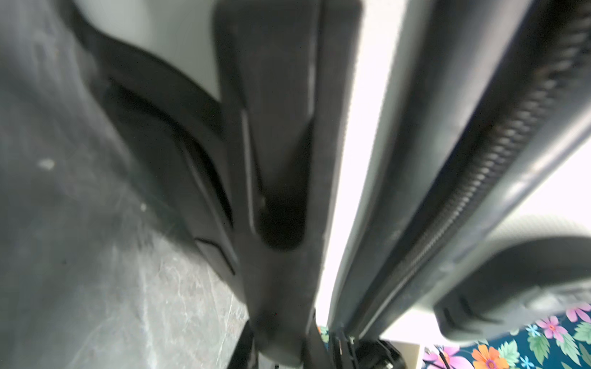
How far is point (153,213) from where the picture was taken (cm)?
About 10.0 cm from the camera.
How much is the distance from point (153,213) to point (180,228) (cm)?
It's about 2.0 cm.
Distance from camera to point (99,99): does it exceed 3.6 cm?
Yes
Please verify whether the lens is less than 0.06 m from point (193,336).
No
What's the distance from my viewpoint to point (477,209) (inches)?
Around 2.7 in.
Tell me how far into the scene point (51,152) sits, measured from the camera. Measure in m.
It's roughly 0.061 m from the lens.
